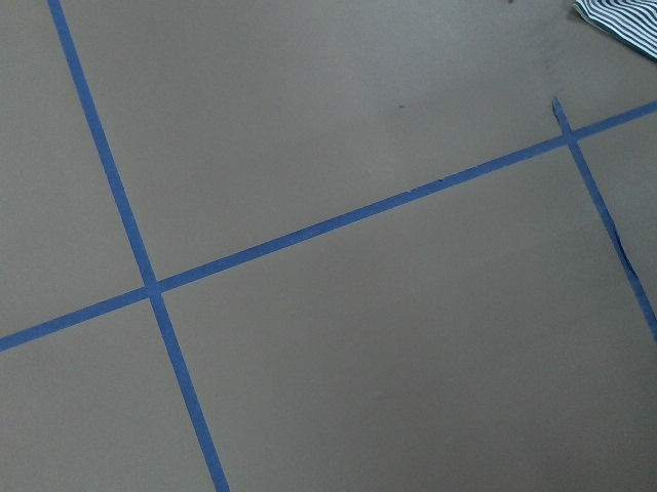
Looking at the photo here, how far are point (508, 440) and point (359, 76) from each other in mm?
346

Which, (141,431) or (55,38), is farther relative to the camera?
(55,38)

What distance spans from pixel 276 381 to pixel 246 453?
0.198 feet

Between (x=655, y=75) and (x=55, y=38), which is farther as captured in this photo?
(x=655, y=75)

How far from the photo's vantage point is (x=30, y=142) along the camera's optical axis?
1.302 ft

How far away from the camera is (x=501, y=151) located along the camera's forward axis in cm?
44.2

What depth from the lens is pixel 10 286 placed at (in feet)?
1.25

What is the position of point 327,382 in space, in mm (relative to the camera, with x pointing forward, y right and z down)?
(397, -1, 112)

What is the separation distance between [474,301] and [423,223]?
0.08m

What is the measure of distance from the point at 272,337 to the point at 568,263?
27.4 cm

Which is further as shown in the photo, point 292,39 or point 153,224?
point 292,39

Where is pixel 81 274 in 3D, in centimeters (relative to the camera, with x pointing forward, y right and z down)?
(38.8, -20.1, 2.1)

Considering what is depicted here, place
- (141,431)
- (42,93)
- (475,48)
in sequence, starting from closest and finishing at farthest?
(141,431)
(42,93)
(475,48)

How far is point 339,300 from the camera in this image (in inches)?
16.03

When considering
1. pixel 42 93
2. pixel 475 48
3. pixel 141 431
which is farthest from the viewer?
pixel 475 48

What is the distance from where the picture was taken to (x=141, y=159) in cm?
40.5

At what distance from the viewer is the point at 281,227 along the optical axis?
1.347ft

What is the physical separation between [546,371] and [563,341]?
0.101ft

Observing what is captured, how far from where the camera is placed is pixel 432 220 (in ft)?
1.40

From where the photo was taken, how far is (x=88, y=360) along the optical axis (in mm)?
380

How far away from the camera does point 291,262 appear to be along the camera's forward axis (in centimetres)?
40.7

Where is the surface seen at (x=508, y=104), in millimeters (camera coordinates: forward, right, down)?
(449, 169, -137)

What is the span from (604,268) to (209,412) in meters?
0.37
